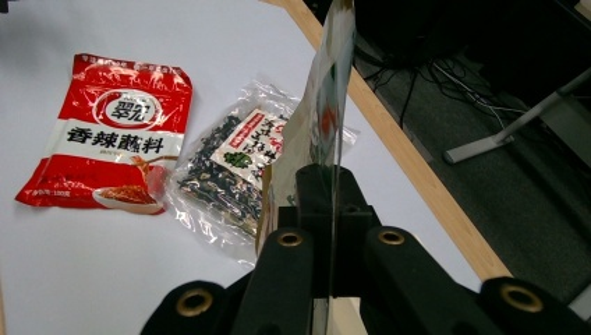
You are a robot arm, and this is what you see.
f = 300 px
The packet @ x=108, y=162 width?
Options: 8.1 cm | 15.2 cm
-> 15.2 cm
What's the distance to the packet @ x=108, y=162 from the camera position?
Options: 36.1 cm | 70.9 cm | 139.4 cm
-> 36.1 cm
